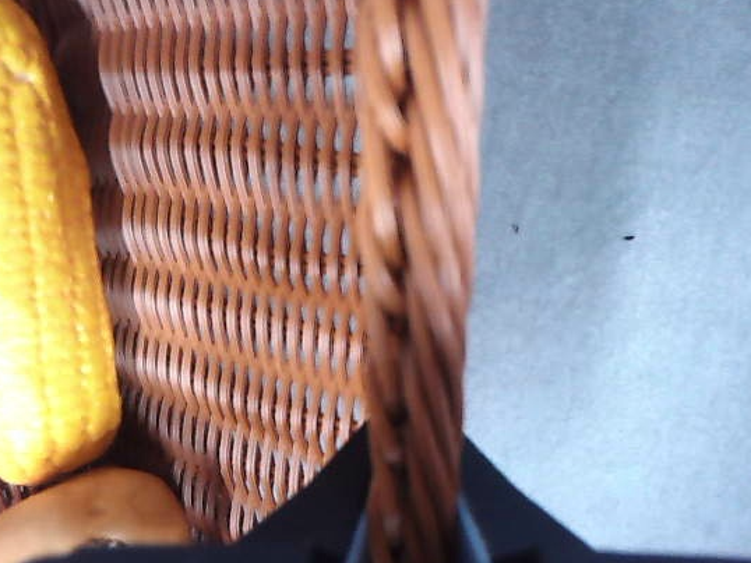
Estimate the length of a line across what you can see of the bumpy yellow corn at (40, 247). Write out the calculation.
True size ≈ 12.9 cm
Edges: (40, 35), (40, 484)
Size in pixels = 484 − 35 = 449 px
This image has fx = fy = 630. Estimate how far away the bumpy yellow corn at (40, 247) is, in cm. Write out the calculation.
Depth = focal length × true size ÷ size in pixels = 630 × 12.9 ÷ 449 = 18.1 cm
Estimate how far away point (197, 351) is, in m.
0.19
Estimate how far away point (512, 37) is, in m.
0.28
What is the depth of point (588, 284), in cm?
30.3
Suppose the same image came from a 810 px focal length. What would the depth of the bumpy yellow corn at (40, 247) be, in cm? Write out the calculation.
Depth = focal length × true size ÷ size in pixels = 810 × 12.9 ÷ 449 = 23.3 cm
